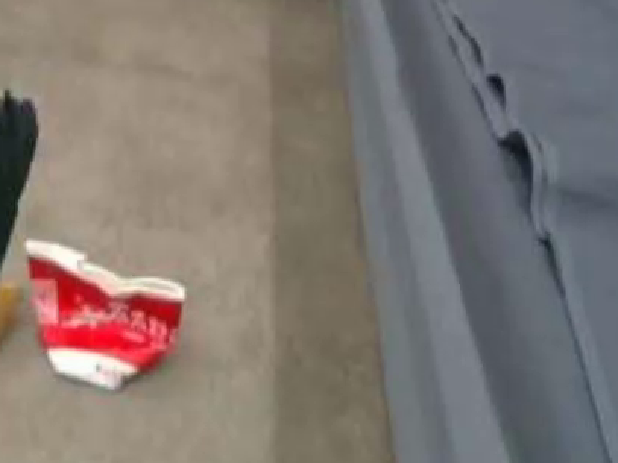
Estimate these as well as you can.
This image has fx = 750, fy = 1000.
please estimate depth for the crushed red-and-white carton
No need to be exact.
Approximately 76 cm.
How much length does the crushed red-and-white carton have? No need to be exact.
Approximately 15 cm.
